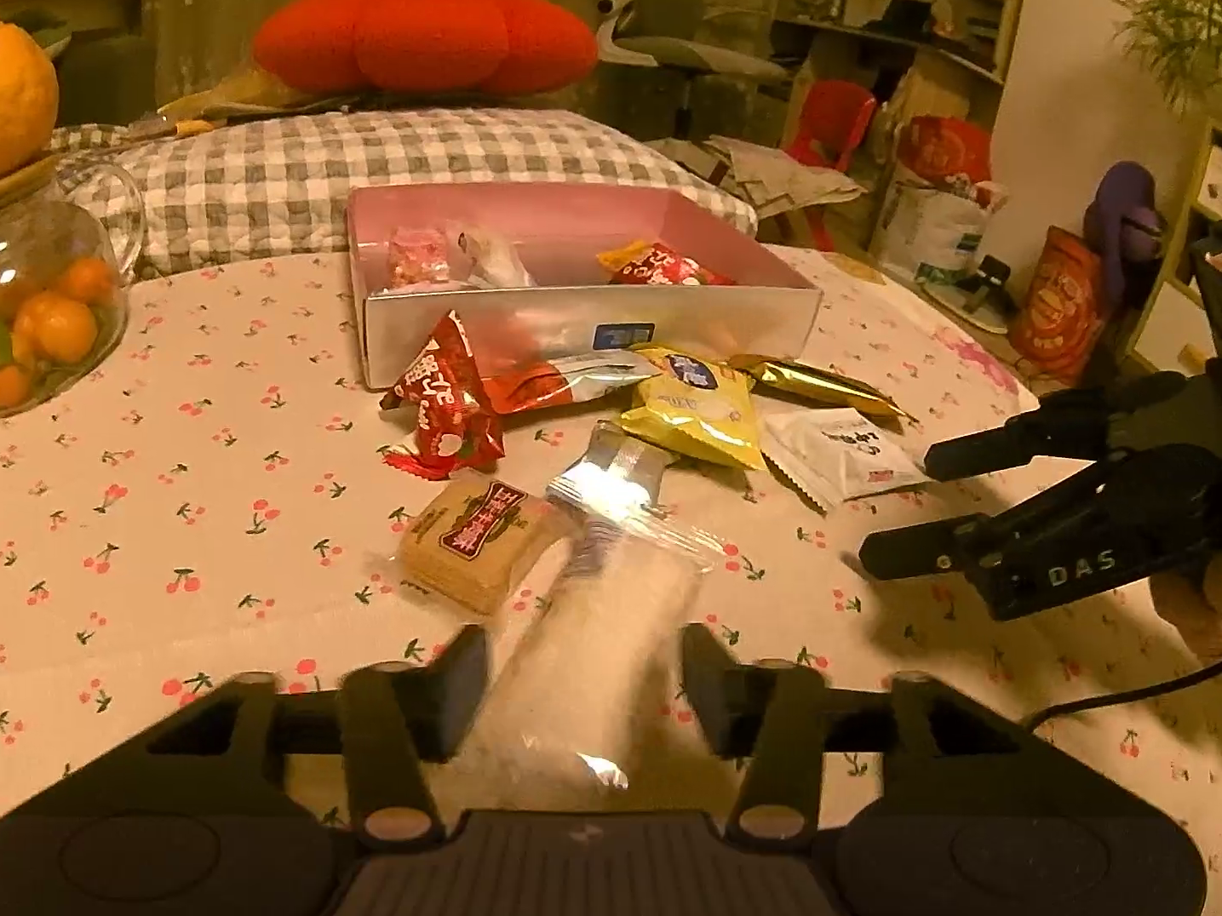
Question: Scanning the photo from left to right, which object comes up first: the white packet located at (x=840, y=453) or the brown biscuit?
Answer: the brown biscuit

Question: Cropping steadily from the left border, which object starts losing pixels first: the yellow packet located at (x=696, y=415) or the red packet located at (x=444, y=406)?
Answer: the red packet

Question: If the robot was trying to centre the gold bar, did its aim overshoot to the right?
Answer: no

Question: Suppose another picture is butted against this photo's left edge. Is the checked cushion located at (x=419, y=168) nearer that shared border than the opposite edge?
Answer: yes

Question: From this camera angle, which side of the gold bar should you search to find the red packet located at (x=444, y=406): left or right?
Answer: left

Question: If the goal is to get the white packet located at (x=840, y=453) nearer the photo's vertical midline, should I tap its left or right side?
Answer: right

